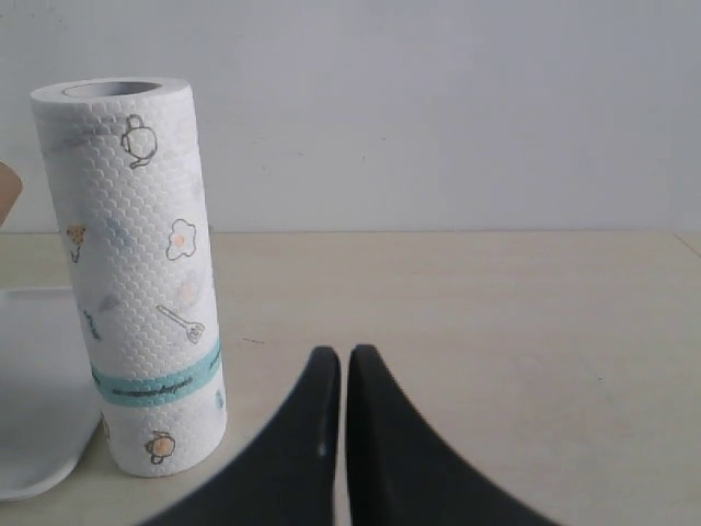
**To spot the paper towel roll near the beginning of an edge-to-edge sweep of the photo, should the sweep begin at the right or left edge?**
left

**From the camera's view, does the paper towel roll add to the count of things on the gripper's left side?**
yes

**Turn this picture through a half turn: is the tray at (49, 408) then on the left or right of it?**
right

